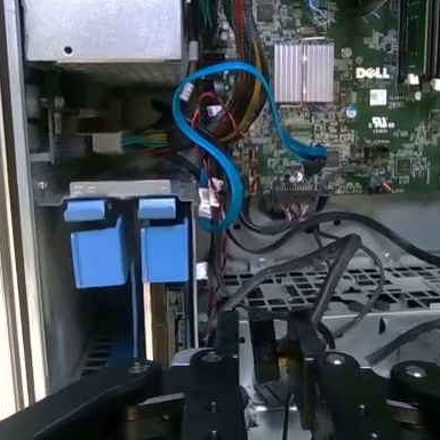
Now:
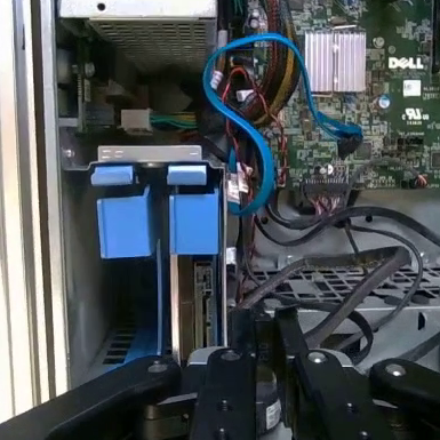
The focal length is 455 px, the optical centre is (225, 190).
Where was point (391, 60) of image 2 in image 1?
[358, 70]
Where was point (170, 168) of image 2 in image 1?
[141, 202]
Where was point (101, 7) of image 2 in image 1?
[68, 50]
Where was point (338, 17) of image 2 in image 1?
[307, 28]
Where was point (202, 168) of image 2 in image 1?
[172, 202]
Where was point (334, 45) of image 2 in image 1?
[303, 56]
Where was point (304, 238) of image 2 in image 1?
[275, 244]
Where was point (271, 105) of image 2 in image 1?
[240, 123]
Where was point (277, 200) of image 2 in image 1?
[248, 207]
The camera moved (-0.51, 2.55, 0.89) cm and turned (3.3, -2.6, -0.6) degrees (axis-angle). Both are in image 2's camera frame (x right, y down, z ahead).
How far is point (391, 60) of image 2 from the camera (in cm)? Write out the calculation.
Same point in image 1: (358, 70)
Lens distortion: small
Corrected for the turn = (358, 70) rotated by (-3.3, 2.6, 0.6) degrees = (380, 98)
Parallax in y = 98 − 60 = 38 px
Pixels from centre = 98 − 190 = -92 px
Depth = (focal length × move down − pixels from centre × move ahead) / parallax = (455 × 2.55 − (-92) × 0.89) / 38 = (1160.25 − (-81.88)) / 38 = 1242.13 / 38 = 32.7 cm
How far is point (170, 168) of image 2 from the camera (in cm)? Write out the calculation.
Same point in image 1: (141, 202)
Lens distortion: small
Corrected for the turn = (141, 202) rotated by (-3.3, 2.6, 0.6) degrees = (162, 227)
Parallax in y = 227 − 168 = 59 px
Pixels from centre = 227 − 190 = 37 px
Depth = (focal length × move down − pixels from centre × move ahead) / parallax = (455 × 2.55 − 37 × 0.89) / 59 = (1160.25 − 32.93) / 59 = 1127.32 / 59 = 19.1 cm
